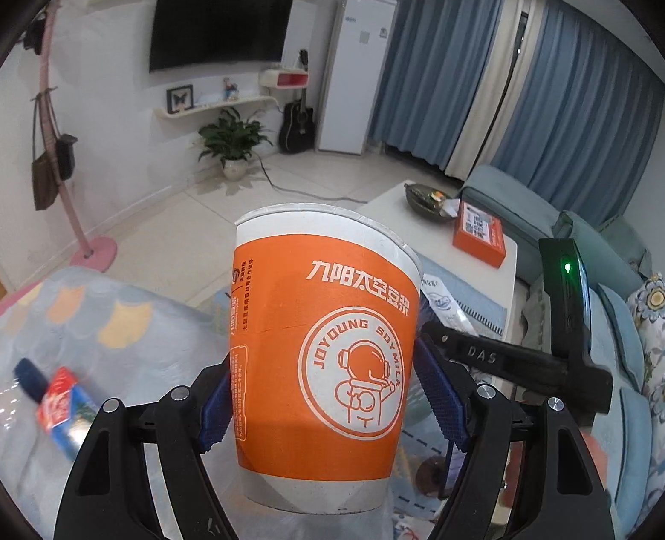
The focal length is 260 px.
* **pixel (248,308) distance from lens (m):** 0.087
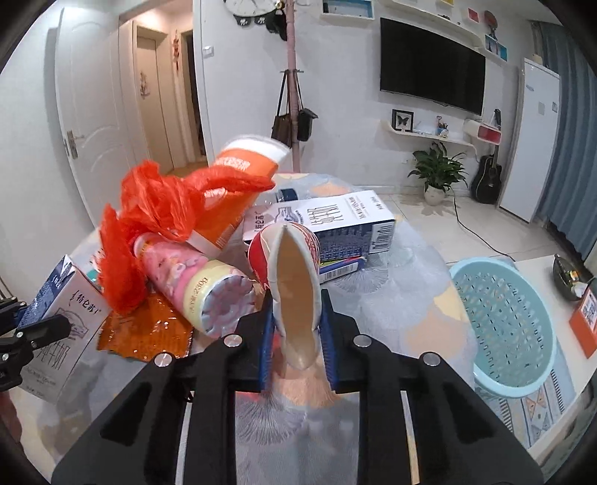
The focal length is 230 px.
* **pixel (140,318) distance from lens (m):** 0.167
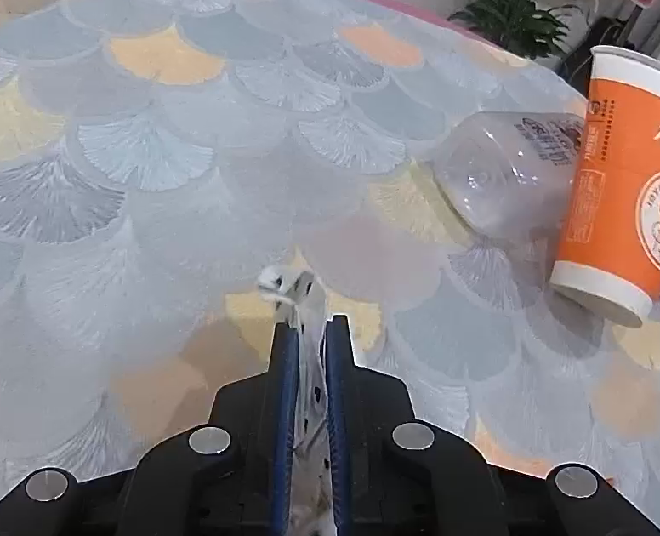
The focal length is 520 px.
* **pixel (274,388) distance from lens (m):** 0.094
